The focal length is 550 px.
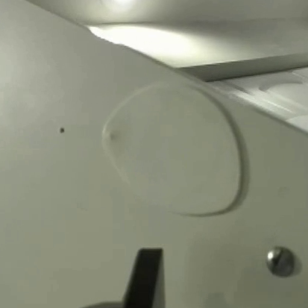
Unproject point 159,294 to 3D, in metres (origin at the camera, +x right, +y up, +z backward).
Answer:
(0.001, -0.037, -0.142)

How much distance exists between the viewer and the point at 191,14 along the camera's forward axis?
5.471 feet

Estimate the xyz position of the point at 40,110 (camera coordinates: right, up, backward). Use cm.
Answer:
(-4.0, 1.5, -20.2)

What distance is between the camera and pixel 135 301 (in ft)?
0.41

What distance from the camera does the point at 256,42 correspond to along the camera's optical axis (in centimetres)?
161.6

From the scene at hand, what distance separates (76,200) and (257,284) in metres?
0.07

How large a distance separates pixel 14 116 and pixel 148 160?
6.0cm

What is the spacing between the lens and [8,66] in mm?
210

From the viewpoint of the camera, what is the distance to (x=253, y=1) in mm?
1841

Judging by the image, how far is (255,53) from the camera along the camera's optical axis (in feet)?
4.92

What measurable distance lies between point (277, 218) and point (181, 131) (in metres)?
0.04

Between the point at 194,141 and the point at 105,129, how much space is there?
0.03 m

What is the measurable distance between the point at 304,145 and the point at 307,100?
1.26 m

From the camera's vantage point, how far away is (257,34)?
5.632ft

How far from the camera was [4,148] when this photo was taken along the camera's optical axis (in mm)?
213

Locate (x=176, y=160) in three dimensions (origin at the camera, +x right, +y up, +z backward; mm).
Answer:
(7, -2, -172)

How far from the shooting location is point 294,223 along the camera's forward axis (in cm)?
15.3

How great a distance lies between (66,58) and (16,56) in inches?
0.92

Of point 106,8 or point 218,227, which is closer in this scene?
point 218,227
